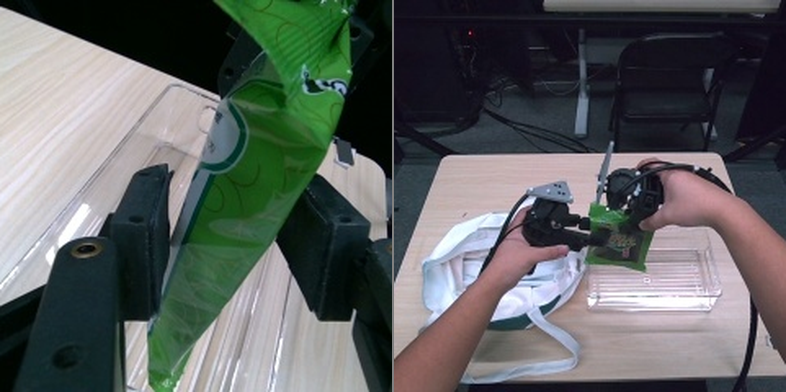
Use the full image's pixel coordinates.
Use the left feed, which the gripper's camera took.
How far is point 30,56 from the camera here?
0.449m

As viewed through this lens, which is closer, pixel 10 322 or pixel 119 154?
pixel 10 322

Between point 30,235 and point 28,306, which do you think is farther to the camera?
point 30,235

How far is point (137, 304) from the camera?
0.083m

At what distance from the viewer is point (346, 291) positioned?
8.3 cm

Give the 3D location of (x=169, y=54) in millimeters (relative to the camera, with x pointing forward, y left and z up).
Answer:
(1069, 81, 426)

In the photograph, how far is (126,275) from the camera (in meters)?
0.080

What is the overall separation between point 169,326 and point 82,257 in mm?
50

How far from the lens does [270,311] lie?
302mm

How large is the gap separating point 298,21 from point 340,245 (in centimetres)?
4.8

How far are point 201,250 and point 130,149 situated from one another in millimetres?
312

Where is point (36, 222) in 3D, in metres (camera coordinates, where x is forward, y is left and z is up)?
(0.306, 0.137, -0.023)

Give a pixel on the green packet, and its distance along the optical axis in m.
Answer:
[265, 163], 0.074 m

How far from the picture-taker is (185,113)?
38.0cm

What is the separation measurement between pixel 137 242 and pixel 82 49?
47.7cm

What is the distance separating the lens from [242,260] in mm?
87

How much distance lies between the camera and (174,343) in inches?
4.60

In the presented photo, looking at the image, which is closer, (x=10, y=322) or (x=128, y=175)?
(x=10, y=322)
